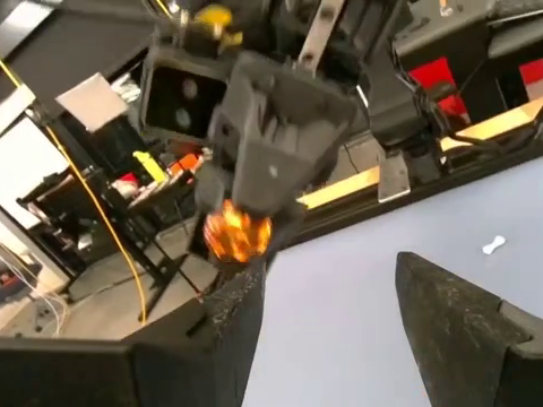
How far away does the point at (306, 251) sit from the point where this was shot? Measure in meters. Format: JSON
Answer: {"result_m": 0.59}
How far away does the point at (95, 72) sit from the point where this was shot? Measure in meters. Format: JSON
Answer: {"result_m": 3.27}
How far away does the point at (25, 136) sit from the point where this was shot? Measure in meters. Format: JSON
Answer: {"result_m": 3.66}
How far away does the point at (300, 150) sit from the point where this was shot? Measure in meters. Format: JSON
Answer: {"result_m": 0.15}
